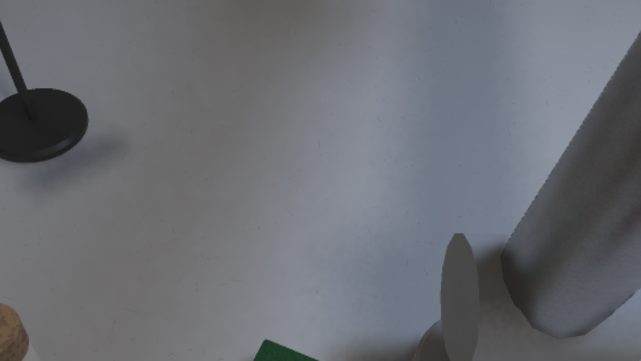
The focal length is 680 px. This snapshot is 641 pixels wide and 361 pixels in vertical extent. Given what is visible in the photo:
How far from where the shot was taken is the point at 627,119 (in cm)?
32.8

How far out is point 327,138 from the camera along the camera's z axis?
2.789 feet

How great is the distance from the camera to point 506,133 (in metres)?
0.878

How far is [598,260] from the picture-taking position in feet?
1.280

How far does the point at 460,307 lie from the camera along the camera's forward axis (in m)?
0.514
